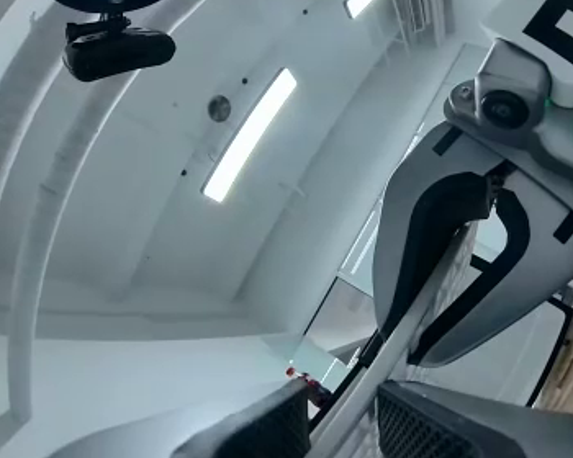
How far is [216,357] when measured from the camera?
1840mm

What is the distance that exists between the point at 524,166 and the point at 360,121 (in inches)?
141.36

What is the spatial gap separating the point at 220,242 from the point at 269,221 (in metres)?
0.722

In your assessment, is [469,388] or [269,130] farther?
[269,130]

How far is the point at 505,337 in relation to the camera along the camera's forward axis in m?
0.399

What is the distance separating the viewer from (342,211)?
3119 millimetres

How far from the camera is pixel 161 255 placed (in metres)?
2.457

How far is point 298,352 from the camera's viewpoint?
9.153 feet

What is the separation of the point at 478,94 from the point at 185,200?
2.589 metres

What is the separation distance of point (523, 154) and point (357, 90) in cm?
392.3

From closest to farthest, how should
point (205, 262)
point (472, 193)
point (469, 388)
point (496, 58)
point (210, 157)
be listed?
point (496, 58), point (472, 193), point (469, 388), point (210, 157), point (205, 262)

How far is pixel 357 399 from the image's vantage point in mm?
85

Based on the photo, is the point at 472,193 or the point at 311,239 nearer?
the point at 472,193

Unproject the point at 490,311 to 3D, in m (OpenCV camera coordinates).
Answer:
(0.083, 0.033, 0.076)

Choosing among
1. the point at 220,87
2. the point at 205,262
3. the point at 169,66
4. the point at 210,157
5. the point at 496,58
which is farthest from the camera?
the point at 205,262

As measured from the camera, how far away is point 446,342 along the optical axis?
8.6 centimetres

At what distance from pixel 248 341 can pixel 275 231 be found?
1.516m

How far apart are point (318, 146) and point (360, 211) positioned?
110.0cm

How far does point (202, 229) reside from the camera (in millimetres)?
2689

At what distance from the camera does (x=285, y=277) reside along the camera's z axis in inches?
128.54

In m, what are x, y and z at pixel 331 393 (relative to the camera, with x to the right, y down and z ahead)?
(0.112, 0.463, 0.600)

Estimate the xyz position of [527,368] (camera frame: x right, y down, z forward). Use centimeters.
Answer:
(52.7, 31.0, 33.5)

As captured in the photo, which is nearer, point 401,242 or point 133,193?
point 401,242
